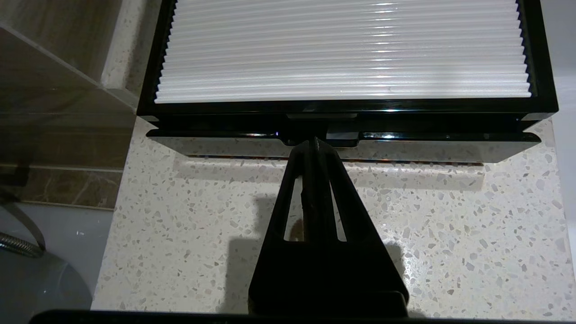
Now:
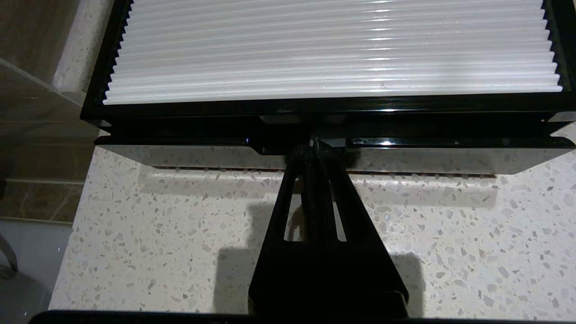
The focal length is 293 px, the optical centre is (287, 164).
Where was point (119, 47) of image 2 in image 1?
[164, 53]
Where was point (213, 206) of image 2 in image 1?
[238, 188]
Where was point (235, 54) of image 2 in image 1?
[265, 61]
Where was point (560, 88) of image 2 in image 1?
[530, 94]
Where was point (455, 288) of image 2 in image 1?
[443, 256]
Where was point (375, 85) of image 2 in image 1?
[382, 90]
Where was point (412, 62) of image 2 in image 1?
[411, 71]
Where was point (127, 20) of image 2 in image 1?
[170, 29]
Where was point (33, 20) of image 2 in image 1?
[86, 27]
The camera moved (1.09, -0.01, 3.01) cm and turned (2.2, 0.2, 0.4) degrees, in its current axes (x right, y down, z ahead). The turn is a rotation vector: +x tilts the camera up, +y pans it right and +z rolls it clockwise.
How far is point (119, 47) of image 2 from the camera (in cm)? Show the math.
In image 1: (164, 53)
Lens distortion: small
Without the rotation = (164, 53) rotated by (-2.2, -0.2, -0.4) degrees = (164, 66)
Parallax in x = 164 - 119 = 45 px
Pixels from centre = 164 - 287 = -123 px
Depth = (focal length * move right - pixels from centre * move ahead) / parallax = (293 * 1.09 - (-123) * 3.01) / 45 = (319.37 - (-370.23)) / 45 = 689.6 / 45 = 15.3 cm
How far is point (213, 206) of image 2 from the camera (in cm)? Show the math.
In image 1: (238, 188)
Lens distortion: small
Without the rotation = (238, 188) rotated by (-2.2, -0.2, -0.4) degrees = (237, 200)
Parallax in x = 237 - 213 = 24 px
Pixels from centre = 237 - 287 = -50 px
Depth = (focal length * move right - pixels from centre * move ahead) / parallax = (293 * 1.09 - (-50) * 3.01) / 24 = (319.37 - (-150.5)) / 24 = 469.87 / 24 = 19.6 cm
